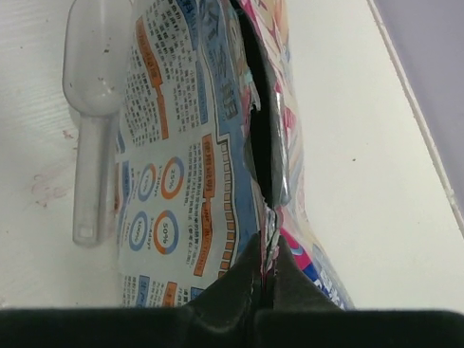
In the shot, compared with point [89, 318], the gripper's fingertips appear higher.
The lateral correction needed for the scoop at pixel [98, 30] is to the left.
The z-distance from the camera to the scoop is 14 inches.
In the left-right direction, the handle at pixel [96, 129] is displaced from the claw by 7 inches left.
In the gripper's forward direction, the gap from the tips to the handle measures 8 inches.
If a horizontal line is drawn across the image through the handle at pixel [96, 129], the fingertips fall below it.
